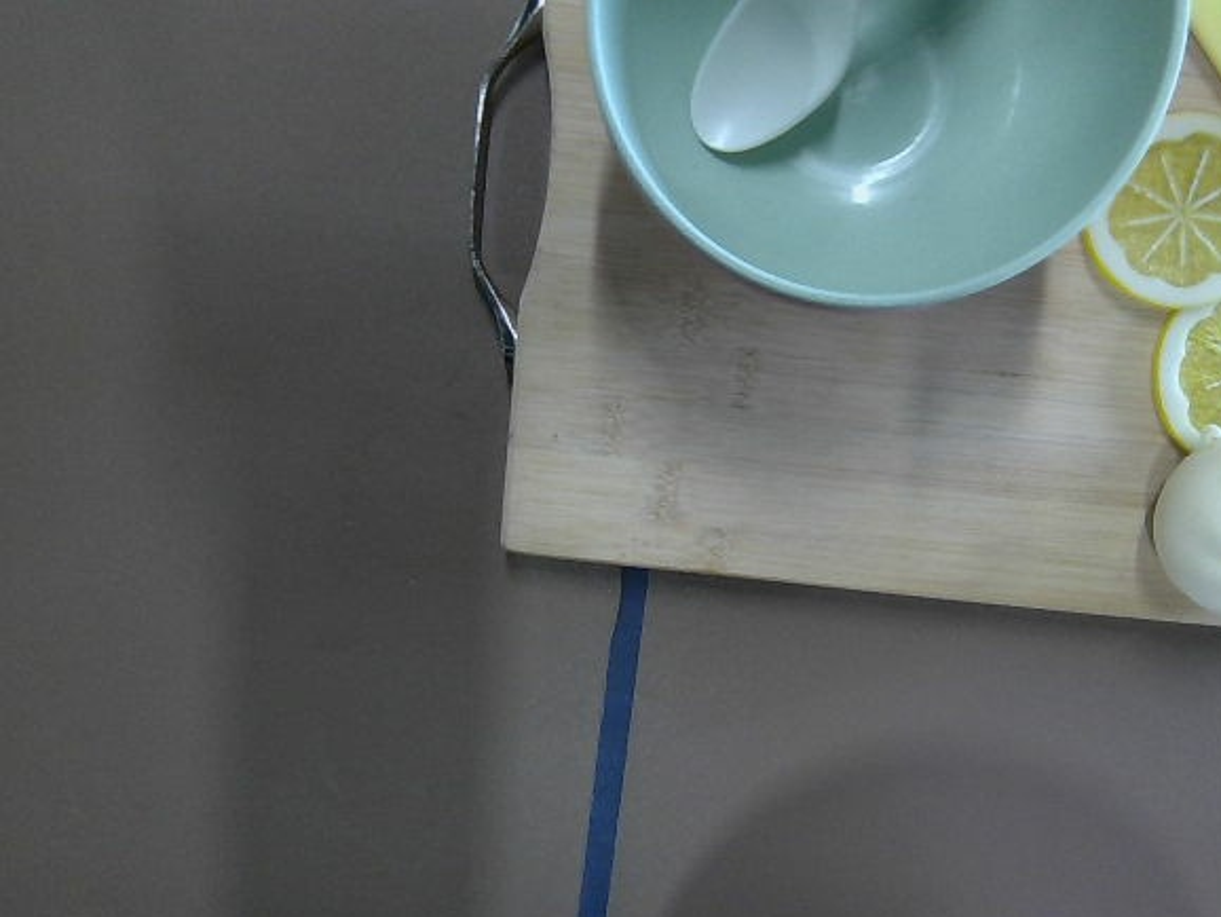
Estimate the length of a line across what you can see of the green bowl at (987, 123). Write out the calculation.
Actual size ~ 12.2 cm
Opposite edges: (620, 152), (1143, 152)
Size in the image = 1143 - 620 = 523 px
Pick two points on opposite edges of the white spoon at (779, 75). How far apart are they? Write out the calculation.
Actual size ~ 4.0 cm
Opposite edges: (696, 75), (843, 75)
Size in the image = 843 - 696 = 147 px
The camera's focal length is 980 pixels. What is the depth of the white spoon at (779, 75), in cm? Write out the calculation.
Distance from the camera = focal length * actual size / size in the image = 980 * 4.0 / 147 = 26.7 cm
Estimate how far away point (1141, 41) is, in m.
0.232
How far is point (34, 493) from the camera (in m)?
0.319
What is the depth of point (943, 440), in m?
0.309
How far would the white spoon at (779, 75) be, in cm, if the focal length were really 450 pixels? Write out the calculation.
Distance from the camera = focal length * actual size / size in the image = 450 * 4.0 / 147 = 12.2 cm
